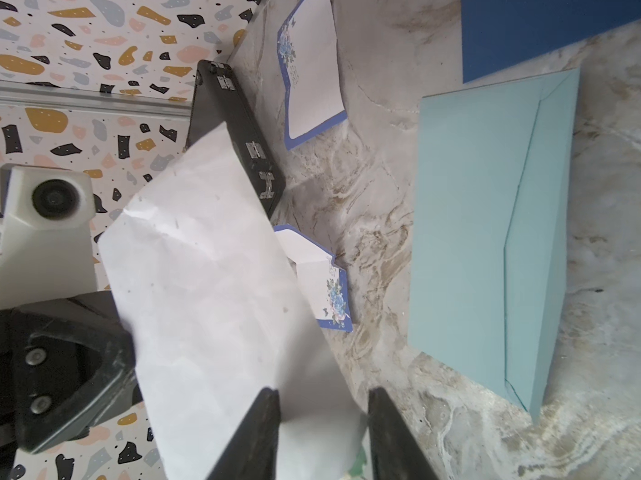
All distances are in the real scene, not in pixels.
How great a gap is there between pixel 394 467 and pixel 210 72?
0.607m

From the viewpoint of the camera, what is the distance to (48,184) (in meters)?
0.169

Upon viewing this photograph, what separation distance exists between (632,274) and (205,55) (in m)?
0.696

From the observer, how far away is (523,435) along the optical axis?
234 mm

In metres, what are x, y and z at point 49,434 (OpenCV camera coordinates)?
(-0.122, 0.082, 0.143)

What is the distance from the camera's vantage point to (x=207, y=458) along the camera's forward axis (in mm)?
112

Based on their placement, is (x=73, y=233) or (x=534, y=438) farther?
(x=534, y=438)

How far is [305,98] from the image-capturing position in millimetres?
401

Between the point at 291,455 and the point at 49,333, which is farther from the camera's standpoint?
the point at 49,333

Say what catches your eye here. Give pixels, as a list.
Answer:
- letter paper [358,467]

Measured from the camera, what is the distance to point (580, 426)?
0.204 meters

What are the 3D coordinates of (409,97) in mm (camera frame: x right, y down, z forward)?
(82, -122, 276)

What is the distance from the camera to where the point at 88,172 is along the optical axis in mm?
669

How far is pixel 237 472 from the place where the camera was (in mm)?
65

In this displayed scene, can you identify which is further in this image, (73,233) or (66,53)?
(66,53)

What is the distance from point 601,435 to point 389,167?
241mm

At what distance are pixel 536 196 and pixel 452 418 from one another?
0.198 meters

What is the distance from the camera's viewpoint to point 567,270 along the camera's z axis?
19.7 cm
